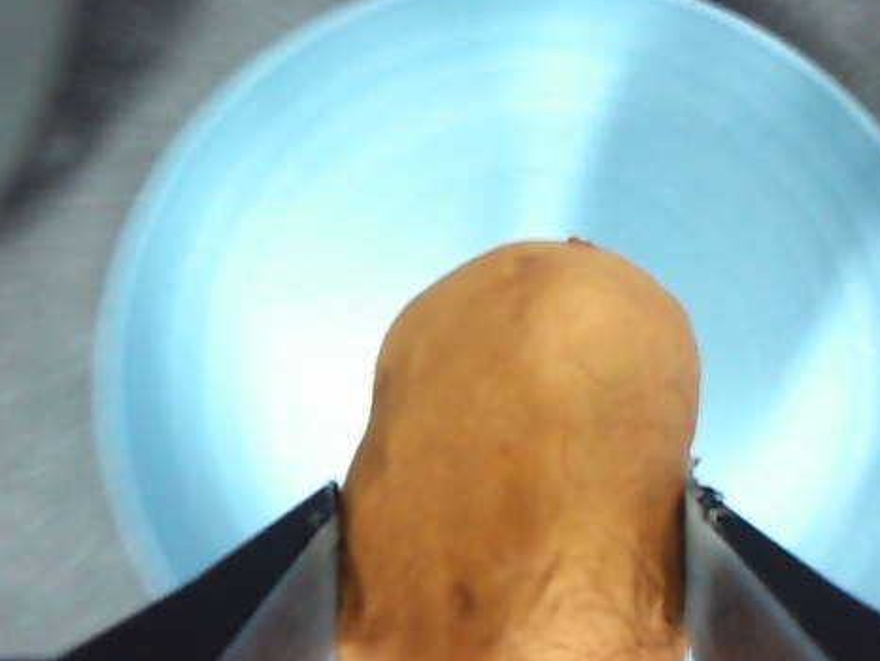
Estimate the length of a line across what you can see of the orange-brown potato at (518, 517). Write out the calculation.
Physical span ≈ 4.7 cm
Edge pixels: (343, 508), (681, 527)
Apparent span = √((681 - 343)² + (527 - 508)²) = 339 px
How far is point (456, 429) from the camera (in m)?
0.113
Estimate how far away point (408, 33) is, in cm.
18.7
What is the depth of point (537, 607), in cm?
10.4
